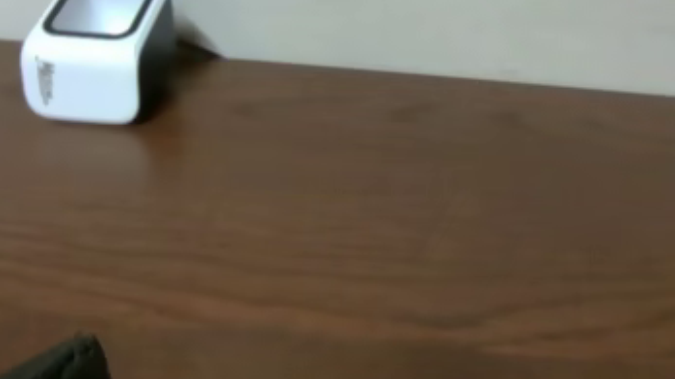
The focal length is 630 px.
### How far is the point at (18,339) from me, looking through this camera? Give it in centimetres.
32.8 cm

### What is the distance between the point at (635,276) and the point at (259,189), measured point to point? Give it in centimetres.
24.7 cm

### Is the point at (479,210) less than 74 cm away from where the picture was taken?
yes

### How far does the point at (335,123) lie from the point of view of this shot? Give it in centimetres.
51.7 cm

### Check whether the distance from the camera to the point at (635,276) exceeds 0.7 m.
no

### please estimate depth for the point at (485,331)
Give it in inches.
12.9 in

